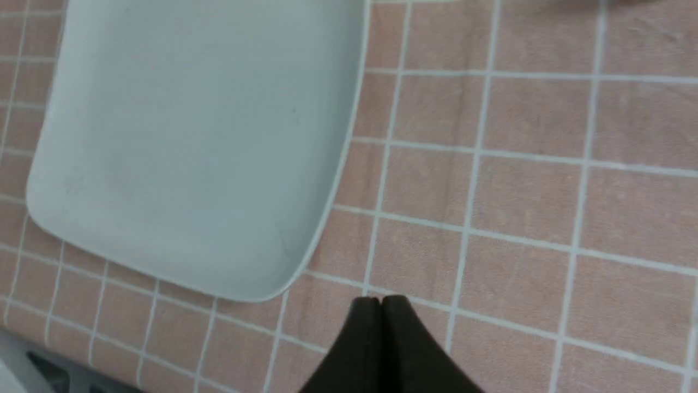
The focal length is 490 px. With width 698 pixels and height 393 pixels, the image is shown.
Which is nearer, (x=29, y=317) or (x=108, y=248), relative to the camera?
(x=108, y=248)

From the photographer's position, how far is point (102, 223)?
13.79 inches

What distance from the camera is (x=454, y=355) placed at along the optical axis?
0.794 ft

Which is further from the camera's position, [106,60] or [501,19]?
[106,60]

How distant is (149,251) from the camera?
0.327 meters

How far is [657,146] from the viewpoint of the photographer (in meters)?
0.214

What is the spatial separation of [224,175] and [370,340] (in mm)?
237

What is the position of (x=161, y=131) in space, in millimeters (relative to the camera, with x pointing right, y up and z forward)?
(-134, 50, 336)

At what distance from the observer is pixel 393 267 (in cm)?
25.9

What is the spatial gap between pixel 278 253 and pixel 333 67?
110 millimetres

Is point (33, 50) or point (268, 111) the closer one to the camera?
point (268, 111)

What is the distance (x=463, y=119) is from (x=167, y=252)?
205mm

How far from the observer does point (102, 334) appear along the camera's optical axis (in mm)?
348

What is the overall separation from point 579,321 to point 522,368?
3.4 centimetres

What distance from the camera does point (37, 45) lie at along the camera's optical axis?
1.340 ft

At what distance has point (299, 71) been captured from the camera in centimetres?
29.1

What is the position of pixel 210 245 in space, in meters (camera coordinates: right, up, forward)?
(-0.093, -0.025, 0.308)

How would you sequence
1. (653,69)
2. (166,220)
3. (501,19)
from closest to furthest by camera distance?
(653,69), (501,19), (166,220)

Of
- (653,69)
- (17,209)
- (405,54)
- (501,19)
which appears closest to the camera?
(653,69)

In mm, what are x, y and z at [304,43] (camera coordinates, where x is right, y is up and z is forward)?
(-33, 95, 291)

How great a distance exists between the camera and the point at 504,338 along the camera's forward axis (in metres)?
0.232

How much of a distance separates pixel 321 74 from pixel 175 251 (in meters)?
0.147
